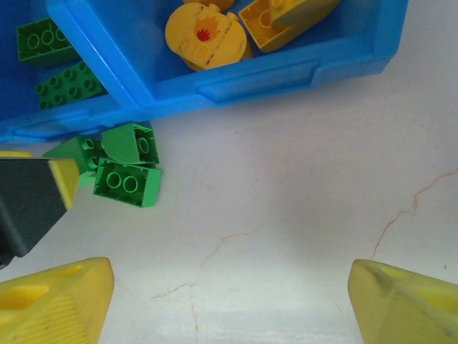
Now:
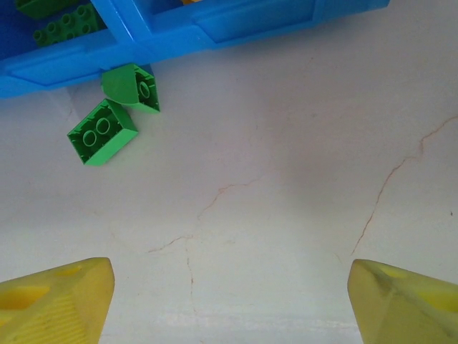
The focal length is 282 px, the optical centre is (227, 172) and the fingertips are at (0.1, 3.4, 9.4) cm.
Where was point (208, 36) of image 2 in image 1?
[210, 99]
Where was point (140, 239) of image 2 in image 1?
[145, 285]
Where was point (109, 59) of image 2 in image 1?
[112, 120]
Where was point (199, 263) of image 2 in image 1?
[203, 309]
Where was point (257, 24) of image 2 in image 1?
[258, 88]
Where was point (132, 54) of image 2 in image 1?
[134, 116]
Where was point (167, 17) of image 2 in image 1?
[170, 85]
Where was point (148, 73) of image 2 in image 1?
[147, 127]
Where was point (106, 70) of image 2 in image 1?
[108, 127]
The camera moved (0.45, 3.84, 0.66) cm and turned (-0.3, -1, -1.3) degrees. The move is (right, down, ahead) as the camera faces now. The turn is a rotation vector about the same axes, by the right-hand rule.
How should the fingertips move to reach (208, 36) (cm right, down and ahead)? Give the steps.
Same point in image 1: (210, 99)
Lens distortion: small
Without the rotation = (210, 99) rotated by (0.3, 1, 1.3) degrees = (217, 97)
Parallax in y = 97 − 36 = 61 px
Pixels from centre = 97 − 172 = -75 px
Depth = (focal length × move down − pixels from centre × move ahead) ÷ parallax = (282 × 3.84 − (-75) × 0.66) ÷ 61 = (1082.88 − (-49.5)) ÷ 61 = 1132.38 ÷ 61 = 18.6 cm
Right of the camera = (x − centre x) × depth ÷ focal length = (208 − 227) × 18.6 ÷ 282 = -1.3 cm
Down from the camera = (y − centre y) × depth ÷ focal length = (36 − 172) × 18.6 ÷ 282 = -9.0 cm
From the fingertips = (right, down, depth) − fingertips = (-1.3, -9.0, 18.6) − (0.1, 3.4, 9.4) = (-1.4, -12.4, 9.2) cm
Between the fingers? no
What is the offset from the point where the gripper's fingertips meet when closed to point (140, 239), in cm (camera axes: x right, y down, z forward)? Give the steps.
Same point in image 1: (145, 285)
Lens distortion: small
Without the rotation = (145, 285) rotated by (0.3, 1, 1.3) degrees = (148, 281)
Parallax in y = 281 − 239 = 42 px
Pixels from centre = 281 − 172 = 109 px
Depth = (focal length × move down − pixels from centre × move ahead) ÷ parallax = (282 × 3.84 − 109 × 0.66) ÷ 42 = (1082.88 − 71.94) ÷ 42 = 1010.94 ÷ 42 = 24.1 cm
Right of the camera = (x − centre x) × depth ÷ focal length = (140 − 227) × 24.1 ÷ 282 = -7.4 cm
Down from the camera = (y − centre y) × depth ÷ focal length = (239 − 172) × 24.1 ÷ 282 = 5.7 cm
From the fingertips = (right, down, depth) − fingertips = (-7.4, 5.7, 24.1) − (0.1, 3.4, 9.4) = (-7.5, 2.3, 14.7) cm
Between the fingers? no
